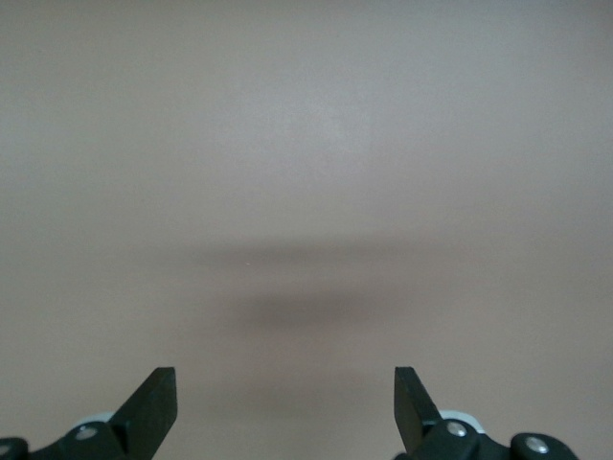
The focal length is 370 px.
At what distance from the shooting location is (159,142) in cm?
50.4

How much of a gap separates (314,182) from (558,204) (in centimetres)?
34.6

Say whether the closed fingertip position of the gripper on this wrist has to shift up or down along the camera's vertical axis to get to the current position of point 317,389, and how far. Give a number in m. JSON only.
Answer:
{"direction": "down", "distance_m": 0.174}

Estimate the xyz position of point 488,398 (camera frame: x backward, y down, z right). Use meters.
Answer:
(-0.565, 0.252, 0.276)

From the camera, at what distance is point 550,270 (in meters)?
0.53

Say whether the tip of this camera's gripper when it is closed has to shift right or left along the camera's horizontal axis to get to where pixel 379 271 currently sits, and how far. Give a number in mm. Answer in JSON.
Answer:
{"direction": "right", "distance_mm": 111}

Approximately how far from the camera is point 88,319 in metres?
0.54

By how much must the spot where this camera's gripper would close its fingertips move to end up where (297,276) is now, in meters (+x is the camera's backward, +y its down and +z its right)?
(-0.370, -0.002, -0.007)

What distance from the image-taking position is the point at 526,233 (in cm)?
52.5

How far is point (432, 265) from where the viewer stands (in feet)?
1.75

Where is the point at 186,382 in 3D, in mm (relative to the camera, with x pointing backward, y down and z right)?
(-560, 225, -187)

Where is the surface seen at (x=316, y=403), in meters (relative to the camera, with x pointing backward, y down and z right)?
(-0.566, 0.260, 0.011)

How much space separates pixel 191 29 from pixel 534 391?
2.356 feet

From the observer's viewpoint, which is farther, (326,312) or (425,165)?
(326,312)

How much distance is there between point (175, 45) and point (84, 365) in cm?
48.0

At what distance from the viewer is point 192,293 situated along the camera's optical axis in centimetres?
53.8

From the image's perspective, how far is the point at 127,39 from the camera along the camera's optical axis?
482 mm

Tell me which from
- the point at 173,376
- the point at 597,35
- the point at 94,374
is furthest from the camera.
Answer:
the point at 94,374

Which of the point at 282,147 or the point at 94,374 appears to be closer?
the point at 282,147

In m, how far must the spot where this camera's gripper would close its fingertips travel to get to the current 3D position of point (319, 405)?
0.45

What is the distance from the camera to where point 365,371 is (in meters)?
0.56

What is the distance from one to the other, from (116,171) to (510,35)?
0.56 meters

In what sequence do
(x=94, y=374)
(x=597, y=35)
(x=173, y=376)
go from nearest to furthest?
(x=173, y=376) → (x=597, y=35) → (x=94, y=374)

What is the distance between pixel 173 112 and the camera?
0.50 meters

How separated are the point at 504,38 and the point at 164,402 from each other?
0.56m

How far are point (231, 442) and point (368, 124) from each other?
520mm
